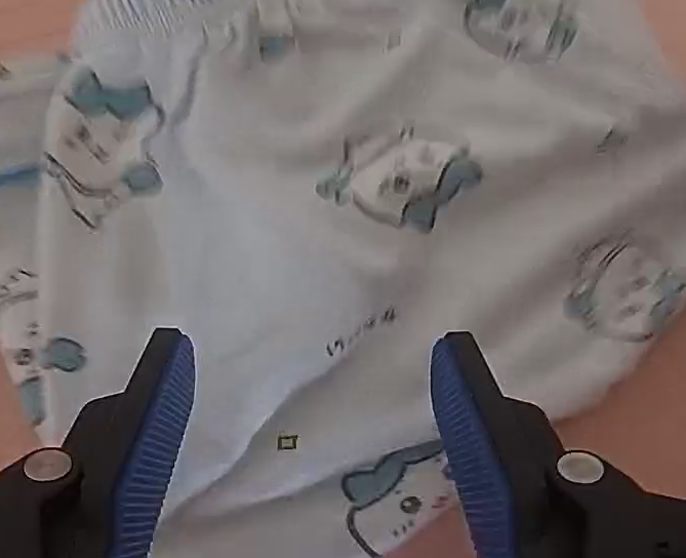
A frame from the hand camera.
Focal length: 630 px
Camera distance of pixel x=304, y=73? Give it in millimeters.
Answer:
183 millimeters
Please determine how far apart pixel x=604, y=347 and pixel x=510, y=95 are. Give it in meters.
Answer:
0.082 meters
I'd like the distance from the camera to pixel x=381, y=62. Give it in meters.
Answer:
0.187 meters
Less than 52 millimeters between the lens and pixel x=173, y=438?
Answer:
no
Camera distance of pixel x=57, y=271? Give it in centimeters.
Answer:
15.0 centimeters
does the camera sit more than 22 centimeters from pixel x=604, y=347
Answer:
no
